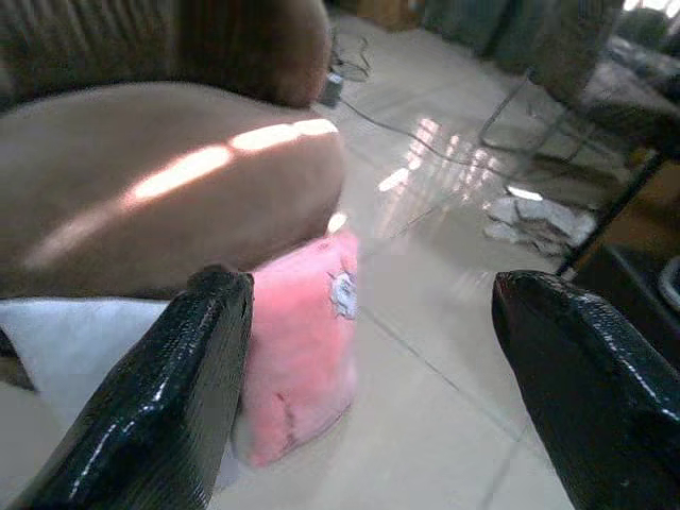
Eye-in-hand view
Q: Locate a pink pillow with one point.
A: (303, 335)
